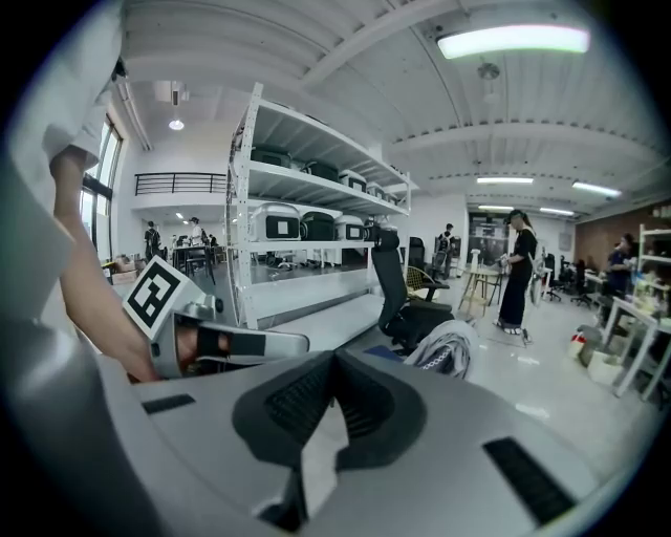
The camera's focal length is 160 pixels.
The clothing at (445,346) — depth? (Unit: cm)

29.0 centimeters

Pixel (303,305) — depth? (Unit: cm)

102.7 centimeters

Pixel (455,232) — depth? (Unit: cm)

424.9 centimeters

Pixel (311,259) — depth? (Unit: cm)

509.3 centimeters

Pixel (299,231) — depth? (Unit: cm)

106.7 centimeters

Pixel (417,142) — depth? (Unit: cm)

207.9 centimeters

